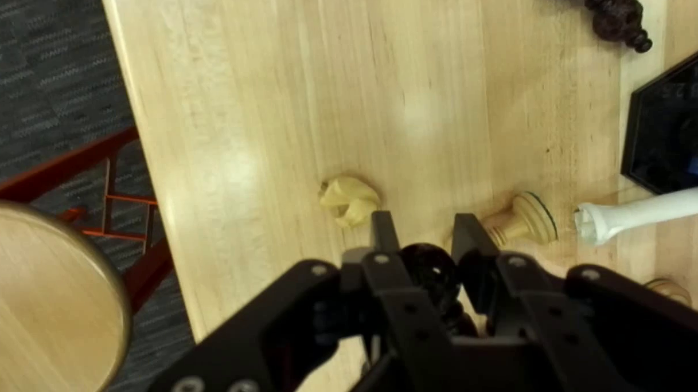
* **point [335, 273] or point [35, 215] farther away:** point [35, 215]
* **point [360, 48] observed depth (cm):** 21.8
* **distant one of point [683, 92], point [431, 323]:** point [683, 92]
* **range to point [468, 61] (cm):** 22.5
